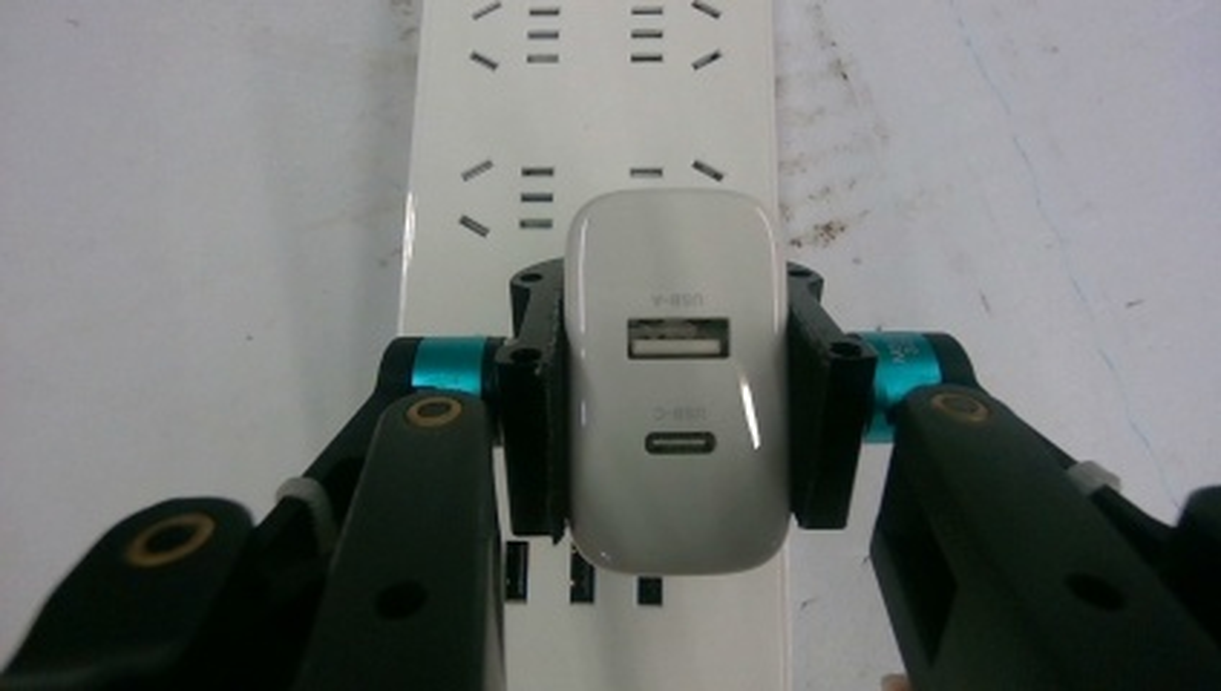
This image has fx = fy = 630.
Input: Can you estimate how wide the white plug adapter actually is (centimetres)?
Output: About 3.3cm.
Input: What would the white plug adapter measure tip to tip (centimetres)?
Output: About 6.0cm.
Input: I want to know how far the white plug adapter is from the camera. Measure in centimetres.
Output: About 9.7cm.
